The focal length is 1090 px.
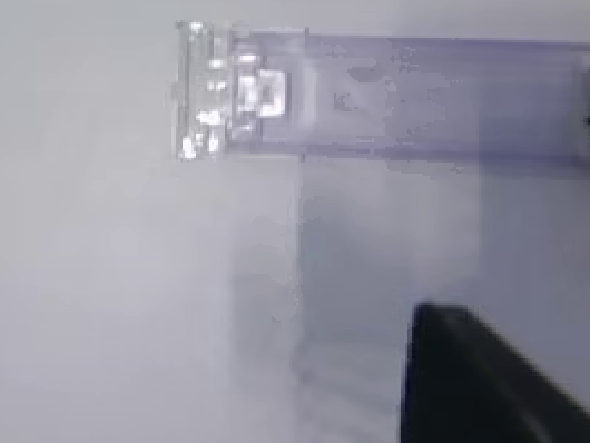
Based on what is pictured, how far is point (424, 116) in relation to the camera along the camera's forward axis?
30.1 cm

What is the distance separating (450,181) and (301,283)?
0.162 feet

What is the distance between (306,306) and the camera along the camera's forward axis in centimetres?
30.7

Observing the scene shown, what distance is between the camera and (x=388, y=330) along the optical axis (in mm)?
306

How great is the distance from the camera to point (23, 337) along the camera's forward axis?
31.1 centimetres

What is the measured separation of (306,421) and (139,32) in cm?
11.7

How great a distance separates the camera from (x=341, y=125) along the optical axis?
0.30 meters

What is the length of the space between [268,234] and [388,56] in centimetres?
5.9

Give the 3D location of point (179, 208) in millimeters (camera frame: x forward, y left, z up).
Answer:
(306, 32, 4)

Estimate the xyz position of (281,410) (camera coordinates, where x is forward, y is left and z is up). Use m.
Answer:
(0.309, 0.004, -0.051)

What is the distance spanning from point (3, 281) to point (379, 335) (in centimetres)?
10.7

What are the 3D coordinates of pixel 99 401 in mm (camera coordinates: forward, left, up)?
(311, 55, -51)

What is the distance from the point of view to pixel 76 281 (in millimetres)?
309

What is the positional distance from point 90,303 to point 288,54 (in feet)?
0.29

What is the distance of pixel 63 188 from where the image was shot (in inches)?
12.09

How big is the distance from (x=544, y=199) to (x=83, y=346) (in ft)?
0.44

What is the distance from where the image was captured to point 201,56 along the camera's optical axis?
30.3 cm

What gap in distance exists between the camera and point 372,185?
30.4cm
